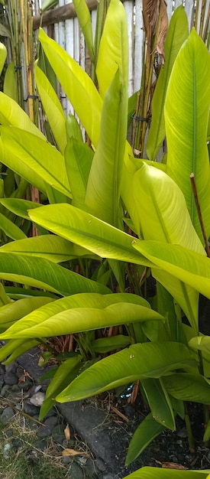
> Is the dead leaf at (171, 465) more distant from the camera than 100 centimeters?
Yes
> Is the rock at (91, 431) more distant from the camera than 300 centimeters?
No
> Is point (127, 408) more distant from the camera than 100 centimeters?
Yes
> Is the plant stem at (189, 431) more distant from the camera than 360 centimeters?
No
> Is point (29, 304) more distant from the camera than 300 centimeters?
No
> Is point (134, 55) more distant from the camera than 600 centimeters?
No
